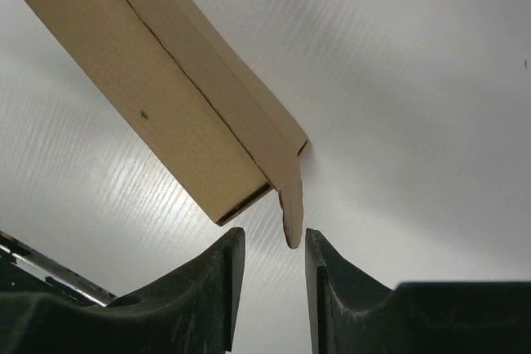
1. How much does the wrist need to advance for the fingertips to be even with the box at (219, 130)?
4.7 cm
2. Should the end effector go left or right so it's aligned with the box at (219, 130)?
left
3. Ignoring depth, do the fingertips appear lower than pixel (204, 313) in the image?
no
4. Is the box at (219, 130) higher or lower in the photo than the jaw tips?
higher
